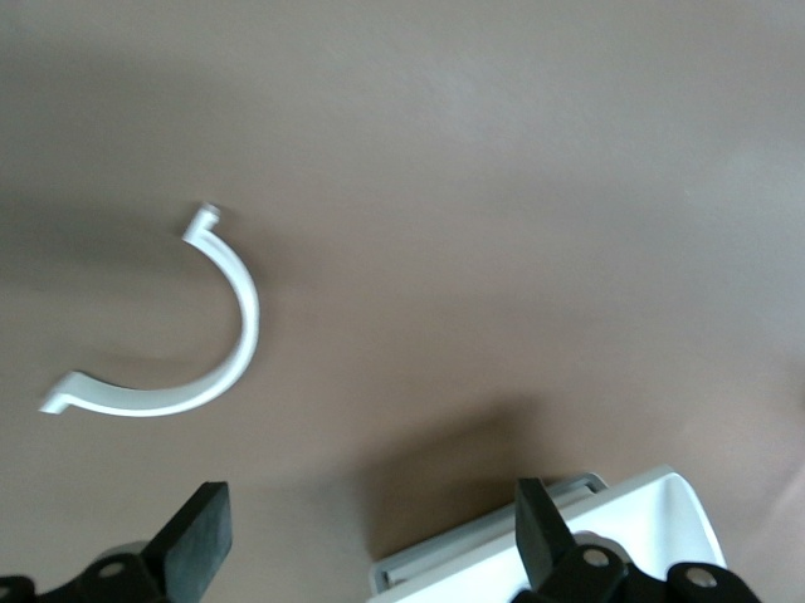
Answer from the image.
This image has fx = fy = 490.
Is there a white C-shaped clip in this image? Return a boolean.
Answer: true
